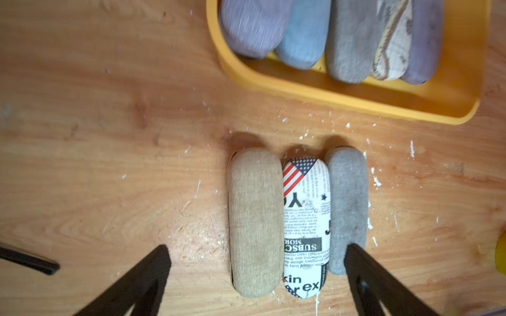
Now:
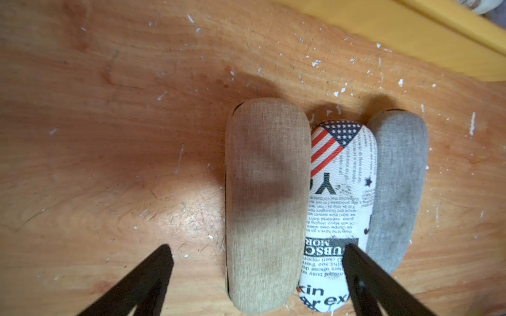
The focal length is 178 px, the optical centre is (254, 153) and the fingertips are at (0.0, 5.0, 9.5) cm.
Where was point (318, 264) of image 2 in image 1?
[295, 258]
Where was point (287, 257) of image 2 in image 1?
[271, 252]
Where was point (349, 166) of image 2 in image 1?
[309, 187]
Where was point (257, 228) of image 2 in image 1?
[249, 231]
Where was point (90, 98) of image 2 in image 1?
[146, 155]
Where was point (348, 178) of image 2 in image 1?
[309, 195]
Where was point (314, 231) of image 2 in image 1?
[289, 234]
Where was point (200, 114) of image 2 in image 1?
[211, 159]
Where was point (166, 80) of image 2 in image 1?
[190, 140]
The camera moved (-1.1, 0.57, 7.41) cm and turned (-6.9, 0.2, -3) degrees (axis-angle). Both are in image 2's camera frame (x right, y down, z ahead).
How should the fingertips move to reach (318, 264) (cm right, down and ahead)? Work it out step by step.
In image 1: (295, 258)
Lens distortion: small
Corrected for the turn = (295, 258) rotated by (6.9, -0.2, 3) degrees = (287, 233)
Disparity in x = 287 - 318 = -31 px
Pixels from centre = 287 - 254 = 33 px
Depth = (focal length * move right - pixels from centre * move ahead) / disparity = (178 * (-1.1) - 33 * 7.41) / (-31) = (-195.8 - 244.53) / (-31) = -440.33 / (-31) = 14.2 cm
Right of the camera ≈ 5.1 cm
Down from the camera ≈ 8.3 cm
Offset = (right, down, depth) - fingertips = (5.1, 8.3, 14.2) - (0.0, 5.0, 9.5) = (5.1, 3.3, 4.7) cm
Between the fingers? no
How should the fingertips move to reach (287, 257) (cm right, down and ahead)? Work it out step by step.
In image 1: (271, 252)
Lens distortion: small
Corrected for the turn = (271, 252) rotated by (6.9, -0.2, 3) degrees = (265, 226)
Disparity in y = 226 - 257 = -31 px
Pixels from centre = 226 - 153 = 73 px
Depth = (focal length * move down - pixels from centre * move ahead) / disparity = (178 * 0.57 - 73 * 7.41) / (-31) = (101.46 - 540.93) / (-31) = -439.47 / (-31) = 14.2 cm
Right of the camera ≈ 2.6 cm
Down from the camera ≈ 7.8 cm
Offset = (right, down, depth) - fingertips = (2.6, 7.8, 14.2) - (0.0, 5.0, 9.5) = (2.6, 2.8, 4.7) cm
Between the fingers? no
